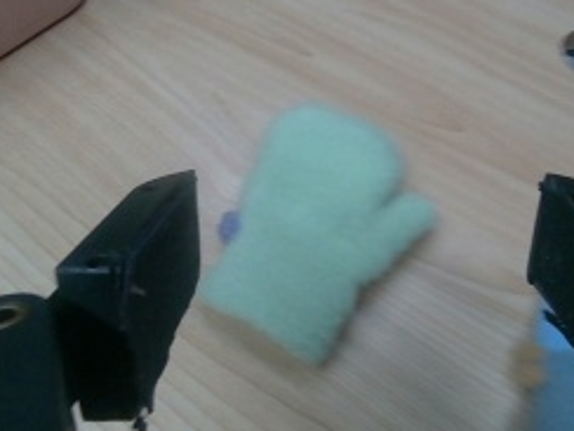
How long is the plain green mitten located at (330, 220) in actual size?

10.3 centimeters

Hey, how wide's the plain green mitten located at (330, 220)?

7.1 centimeters

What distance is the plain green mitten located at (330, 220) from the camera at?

21.7 centimeters

